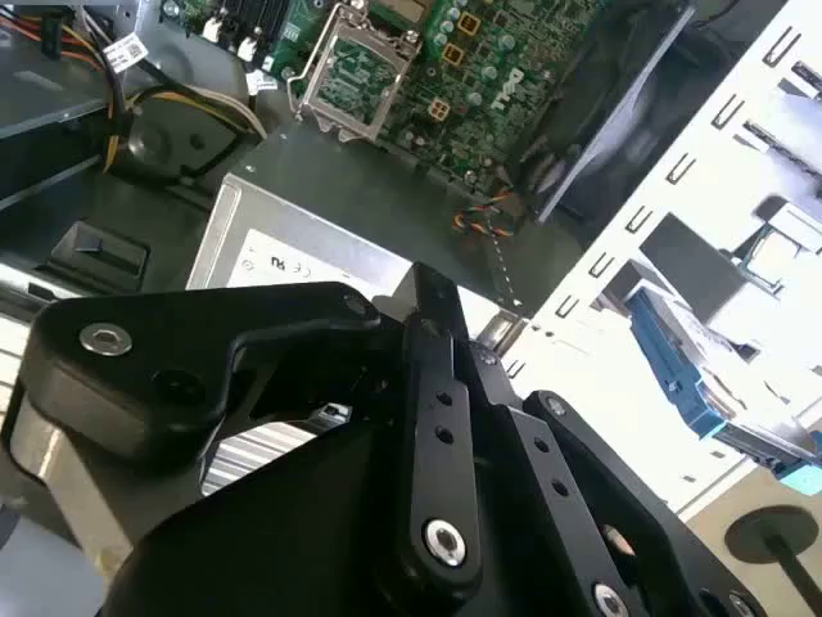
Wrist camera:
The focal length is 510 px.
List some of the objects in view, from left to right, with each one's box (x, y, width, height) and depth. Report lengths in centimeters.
green motherboard: [262, 0, 348, 197], 30.8 cm
black round stand: [724, 505, 98, 112], 184.2 cm

